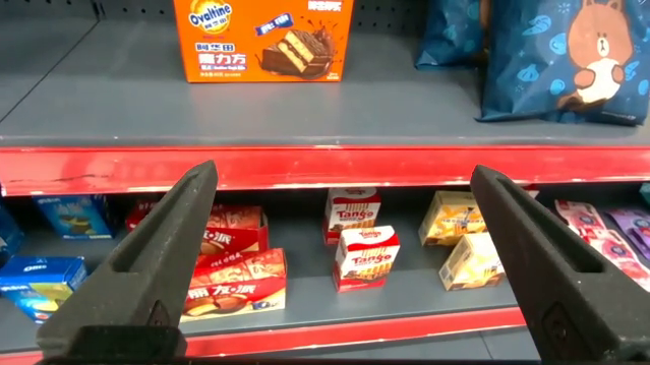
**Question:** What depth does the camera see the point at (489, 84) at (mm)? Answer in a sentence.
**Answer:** In this image, the depth of the point at (489, 84) is roughly 357 millimetres.

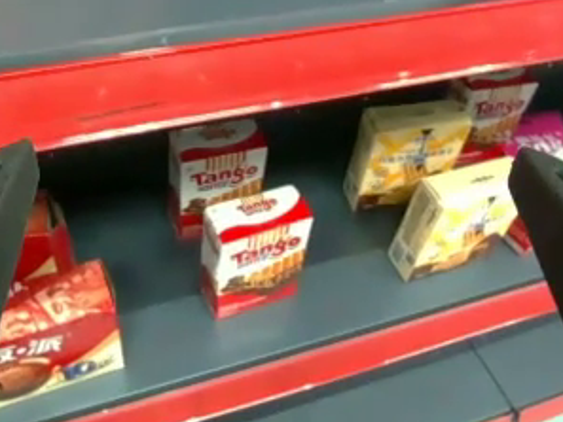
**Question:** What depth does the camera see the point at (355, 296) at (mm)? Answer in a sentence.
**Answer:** In this image, the depth of the point at (355, 296) is roughly 677 millimetres.

